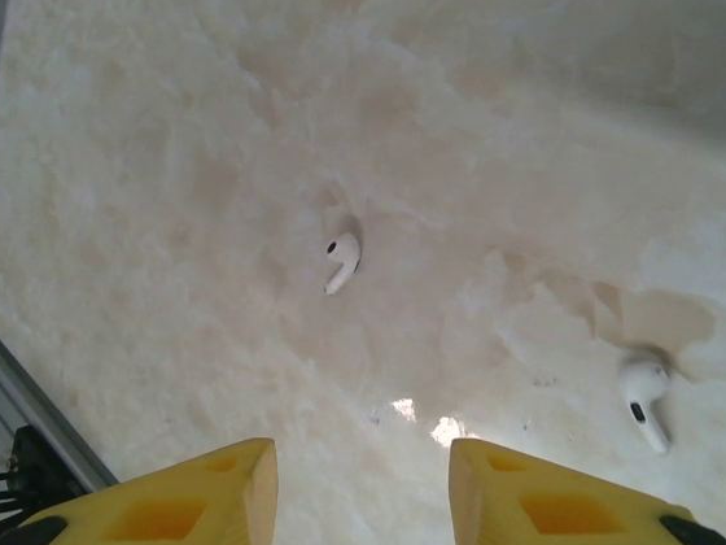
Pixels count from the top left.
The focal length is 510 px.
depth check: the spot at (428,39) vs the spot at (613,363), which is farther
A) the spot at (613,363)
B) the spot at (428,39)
B)
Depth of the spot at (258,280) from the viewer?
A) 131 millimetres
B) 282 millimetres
B)
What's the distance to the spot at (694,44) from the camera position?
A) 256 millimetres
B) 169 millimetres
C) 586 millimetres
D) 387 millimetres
B)
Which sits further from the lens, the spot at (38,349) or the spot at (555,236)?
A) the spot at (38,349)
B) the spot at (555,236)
A)
